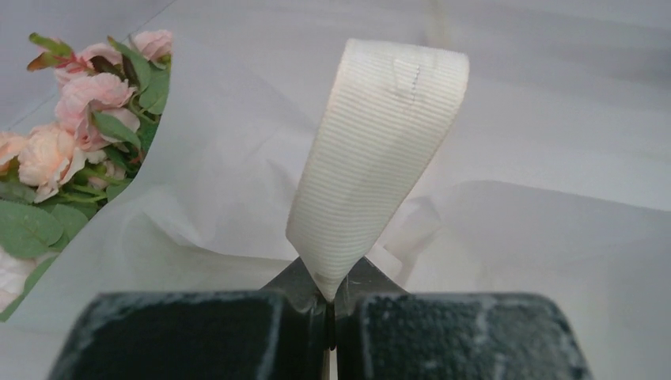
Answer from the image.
1. Need depth of point (x=69, y=255) from the camera. Reply in plain English.
That's 0.228 metres.
2. Point (x=384, y=162) — depth? Reply in plain English.
Point (x=384, y=162) sits about 0.073 metres away.
3. Who's farther from the camera here, the flowers @ (x=72, y=151) or point (x=264, y=151)? Reply in plain English.
The flowers @ (x=72, y=151) is the more distant one.
4. Which of point (x=587, y=161) or point (x=214, y=228) is the shorter distance from the camera? Reply in plain English.
Point (x=214, y=228) sits closer.
5. Give an estimate of the distance between the flowers @ (x=72, y=151) and point (x=214, y=228). Reply in plain English.
About 0.156 metres, straight-line.
6. Distance from point (x=264, y=151) to point (x=69, y=255)? Reply in plain English.
My estimate is 0.153 metres.
7. Report the depth value at point (x=305, y=31). Reply in plain English.
0.446 metres.
